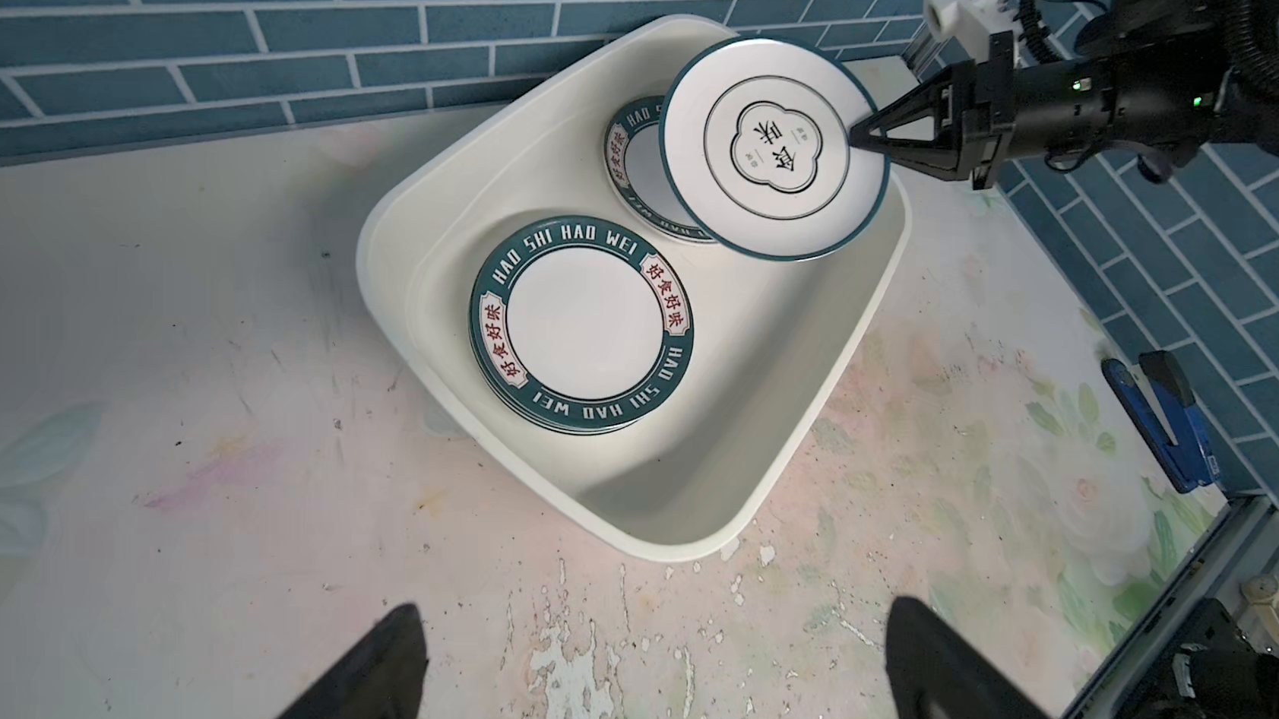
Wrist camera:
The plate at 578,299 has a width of 18 cm.
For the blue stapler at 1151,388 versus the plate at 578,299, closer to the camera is the plate.
